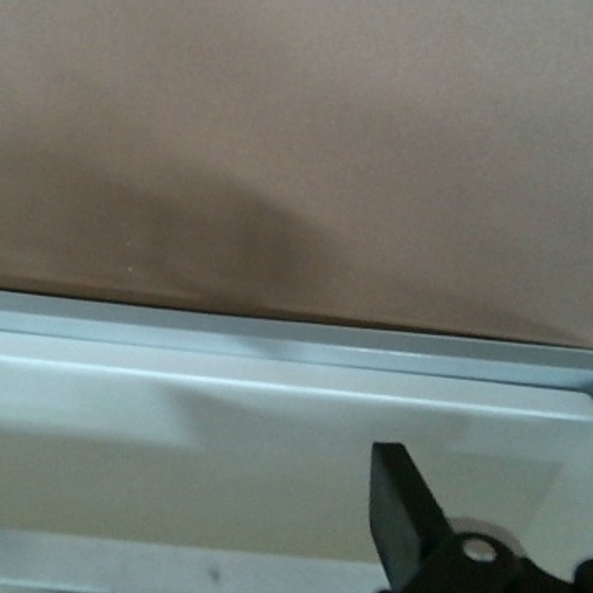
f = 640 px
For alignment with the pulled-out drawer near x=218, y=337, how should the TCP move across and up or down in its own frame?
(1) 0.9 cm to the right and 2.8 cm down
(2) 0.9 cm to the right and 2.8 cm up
(2) 0.9 cm to the right and 2.8 cm up
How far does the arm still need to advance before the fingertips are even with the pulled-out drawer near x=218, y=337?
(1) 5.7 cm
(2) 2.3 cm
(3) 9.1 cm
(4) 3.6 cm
(4) 3.6 cm
